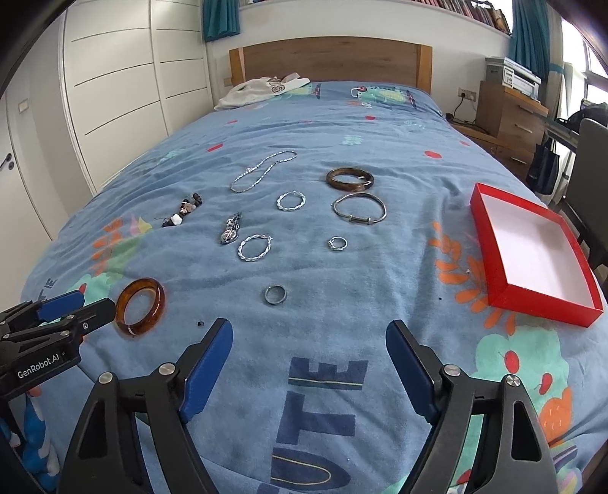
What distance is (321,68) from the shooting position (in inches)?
51.60

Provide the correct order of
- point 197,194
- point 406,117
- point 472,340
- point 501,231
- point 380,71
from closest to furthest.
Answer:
point 472,340 < point 501,231 < point 197,194 < point 406,117 < point 380,71

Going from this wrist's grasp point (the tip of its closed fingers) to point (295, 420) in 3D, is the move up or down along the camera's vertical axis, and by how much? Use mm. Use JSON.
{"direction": "down", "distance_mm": 82}

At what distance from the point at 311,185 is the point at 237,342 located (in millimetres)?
251

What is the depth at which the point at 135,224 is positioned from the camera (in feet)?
1.068

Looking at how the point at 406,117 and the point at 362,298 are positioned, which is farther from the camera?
the point at 406,117

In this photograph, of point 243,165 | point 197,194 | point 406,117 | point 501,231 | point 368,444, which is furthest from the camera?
point 406,117

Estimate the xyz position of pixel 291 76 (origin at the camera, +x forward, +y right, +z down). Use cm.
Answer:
(116.5, -11.4, -116.6)

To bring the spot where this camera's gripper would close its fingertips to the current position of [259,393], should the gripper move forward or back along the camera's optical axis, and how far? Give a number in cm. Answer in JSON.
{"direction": "forward", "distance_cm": 2.8}

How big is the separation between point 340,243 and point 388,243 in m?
0.054

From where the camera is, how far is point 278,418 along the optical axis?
0.144 m

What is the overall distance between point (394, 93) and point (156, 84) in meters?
1.506

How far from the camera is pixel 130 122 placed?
34.41 inches

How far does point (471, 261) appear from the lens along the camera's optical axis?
22.6cm

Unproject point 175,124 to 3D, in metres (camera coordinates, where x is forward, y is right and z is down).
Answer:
(1.275, -0.963, -0.968)

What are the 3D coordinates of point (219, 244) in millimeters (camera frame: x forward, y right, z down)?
(274, -111, -18)

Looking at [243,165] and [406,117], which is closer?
[243,165]

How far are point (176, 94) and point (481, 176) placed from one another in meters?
1.849

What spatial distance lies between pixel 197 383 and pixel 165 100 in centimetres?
178.3

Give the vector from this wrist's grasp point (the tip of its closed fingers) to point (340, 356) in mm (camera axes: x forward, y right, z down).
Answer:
(43, 23, 40)

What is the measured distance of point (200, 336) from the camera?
0.609 feet

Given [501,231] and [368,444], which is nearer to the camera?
[368,444]

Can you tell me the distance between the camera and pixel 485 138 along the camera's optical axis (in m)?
1.125

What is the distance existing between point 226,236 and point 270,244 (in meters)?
0.063

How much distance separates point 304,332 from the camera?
0.187 metres

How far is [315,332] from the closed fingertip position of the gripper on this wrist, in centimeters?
6.3

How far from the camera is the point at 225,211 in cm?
31.9
